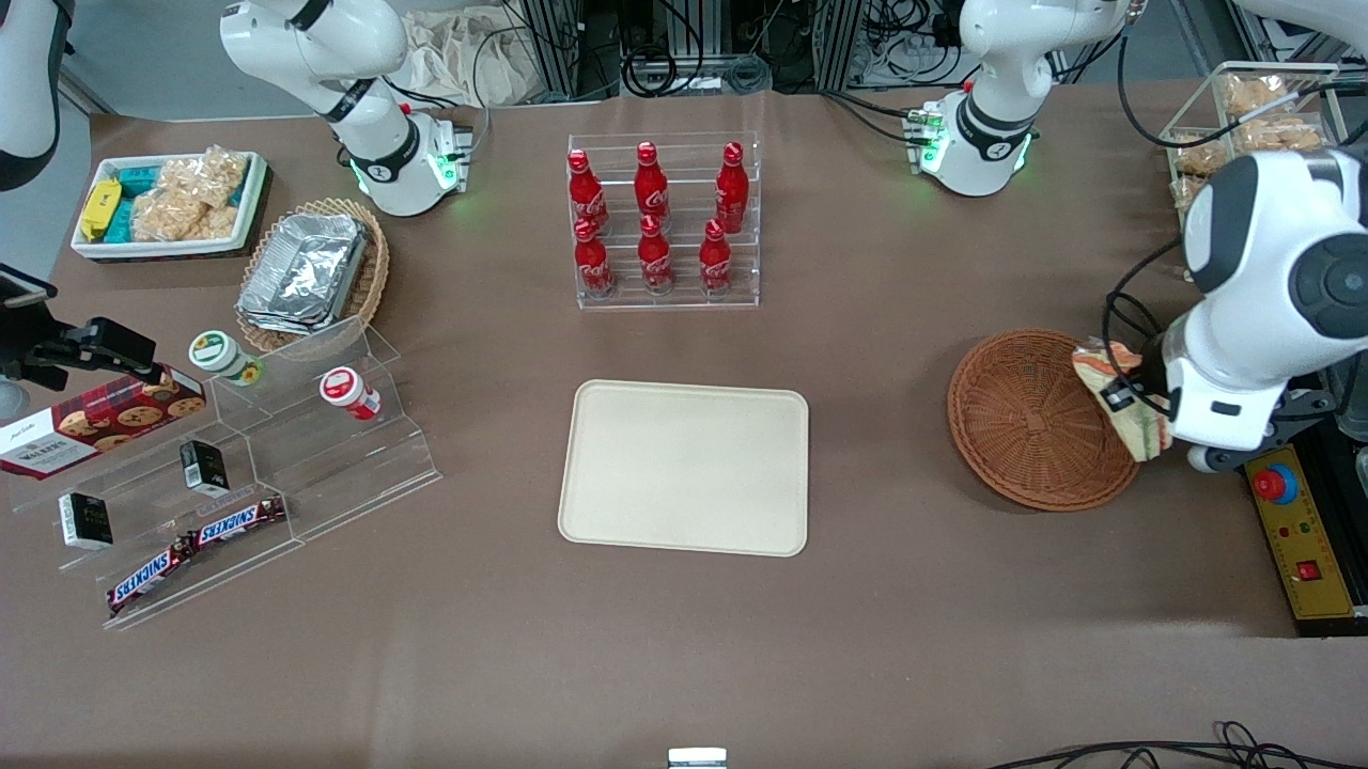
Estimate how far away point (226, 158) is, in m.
1.274
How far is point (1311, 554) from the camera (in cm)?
93.9
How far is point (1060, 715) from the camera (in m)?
0.938
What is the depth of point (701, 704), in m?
0.960
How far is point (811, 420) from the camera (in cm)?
110.6
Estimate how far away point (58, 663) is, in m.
1.019
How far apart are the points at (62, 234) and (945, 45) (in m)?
2.296
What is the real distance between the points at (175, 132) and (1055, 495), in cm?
172.8
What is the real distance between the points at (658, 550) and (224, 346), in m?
0.664
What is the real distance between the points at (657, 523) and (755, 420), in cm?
22.4
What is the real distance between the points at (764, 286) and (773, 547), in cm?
44.1
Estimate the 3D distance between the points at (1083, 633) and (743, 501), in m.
0.505
